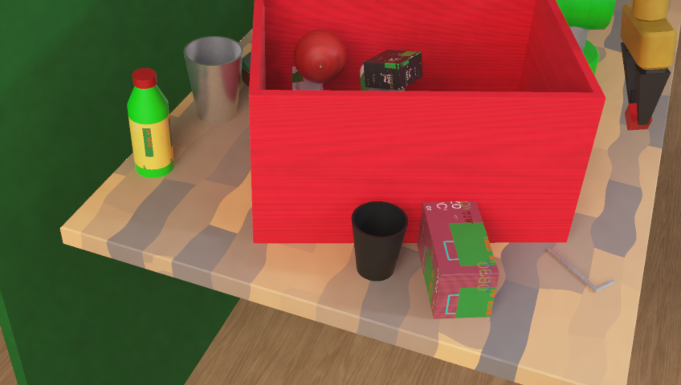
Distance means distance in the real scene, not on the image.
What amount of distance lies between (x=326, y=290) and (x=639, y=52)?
466 mm

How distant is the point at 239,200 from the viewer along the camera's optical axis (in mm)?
1169

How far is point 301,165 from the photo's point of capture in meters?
1.032

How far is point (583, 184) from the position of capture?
1.226 m

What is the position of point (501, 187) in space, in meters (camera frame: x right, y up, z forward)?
(0.195, 0.006, 1.067)

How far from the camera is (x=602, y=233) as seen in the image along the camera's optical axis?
45.19 inches

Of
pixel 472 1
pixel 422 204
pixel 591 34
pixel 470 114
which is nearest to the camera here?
pixel 470 114

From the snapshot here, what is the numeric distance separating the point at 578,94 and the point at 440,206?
0.208 meters

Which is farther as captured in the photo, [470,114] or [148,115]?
[148,115]

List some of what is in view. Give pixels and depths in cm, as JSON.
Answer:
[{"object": "cup", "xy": [214, 79], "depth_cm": 124.5}]

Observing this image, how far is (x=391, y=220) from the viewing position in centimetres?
106.1

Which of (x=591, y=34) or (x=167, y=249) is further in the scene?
(x=591, y=34)

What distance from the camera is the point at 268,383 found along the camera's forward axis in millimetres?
2001

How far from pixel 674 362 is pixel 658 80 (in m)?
1.240

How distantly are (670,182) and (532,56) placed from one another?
5.182 feet

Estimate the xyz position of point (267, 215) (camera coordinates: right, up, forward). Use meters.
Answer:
(-0.089, -0.028, 1.077)

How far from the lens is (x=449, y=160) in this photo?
3.404ft

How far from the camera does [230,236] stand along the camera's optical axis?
1114mm
